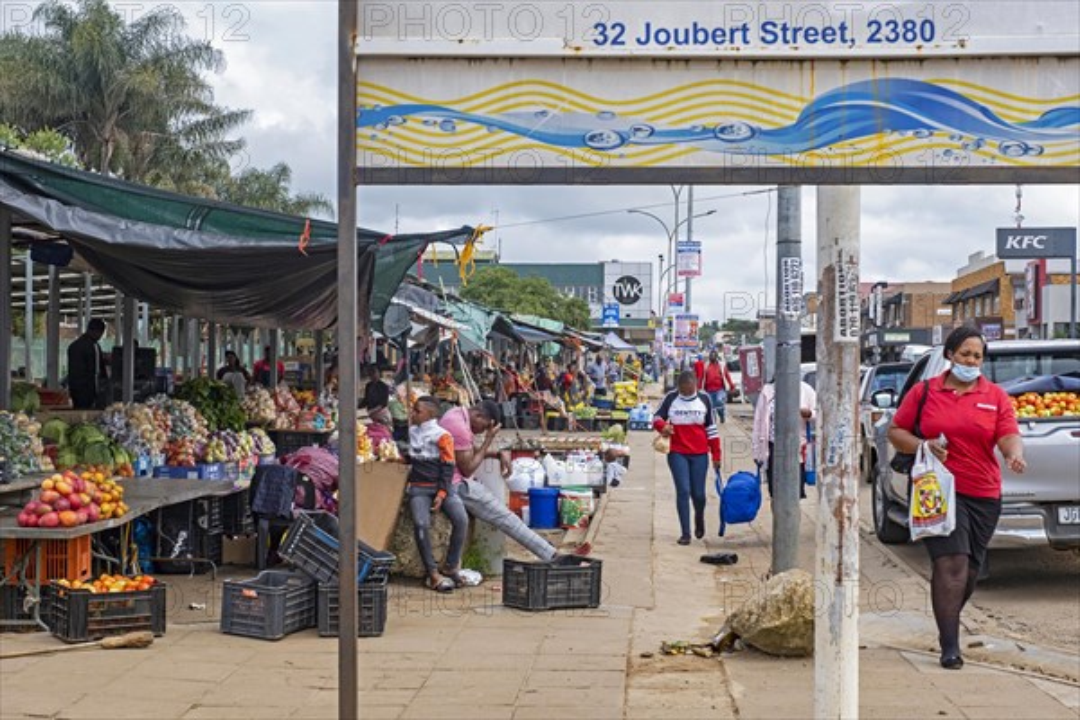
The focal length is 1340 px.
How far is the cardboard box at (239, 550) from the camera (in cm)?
1156.2
